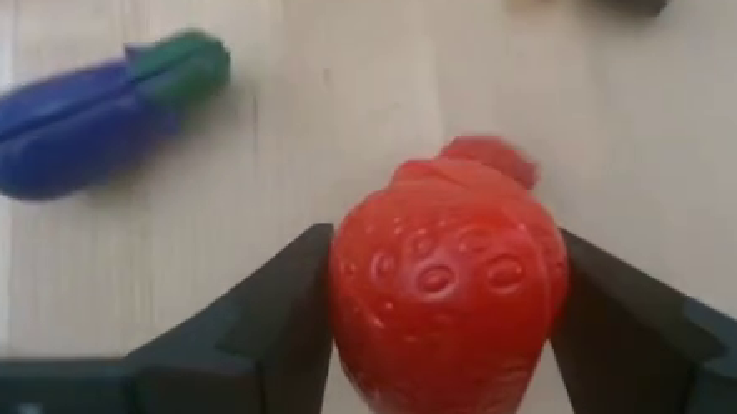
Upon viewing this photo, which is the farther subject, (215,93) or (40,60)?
(40,60)

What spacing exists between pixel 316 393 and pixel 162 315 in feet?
0.342

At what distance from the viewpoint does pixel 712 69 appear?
0.159 metres

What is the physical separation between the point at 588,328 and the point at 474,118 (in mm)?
95

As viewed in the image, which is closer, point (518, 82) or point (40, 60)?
point (518, 82)

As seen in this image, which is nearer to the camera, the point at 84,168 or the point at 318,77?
the point at 84,168

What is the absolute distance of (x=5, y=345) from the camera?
7.04 inches

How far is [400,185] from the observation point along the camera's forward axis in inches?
3.73

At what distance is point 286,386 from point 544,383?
0.109 meters

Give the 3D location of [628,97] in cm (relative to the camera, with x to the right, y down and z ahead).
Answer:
(8.0, -3.4, 16.1)

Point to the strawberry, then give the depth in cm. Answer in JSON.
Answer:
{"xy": [445, 311], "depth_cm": 7.9}

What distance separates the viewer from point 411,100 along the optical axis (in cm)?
17.0

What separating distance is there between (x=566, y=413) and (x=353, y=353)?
0.094m

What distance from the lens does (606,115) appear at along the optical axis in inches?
6.36

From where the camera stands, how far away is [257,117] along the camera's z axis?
0.578ft

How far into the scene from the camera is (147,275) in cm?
17.5

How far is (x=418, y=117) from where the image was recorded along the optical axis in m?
0.169

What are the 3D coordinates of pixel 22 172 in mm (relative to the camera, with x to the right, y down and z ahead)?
(-93, -10, 149)
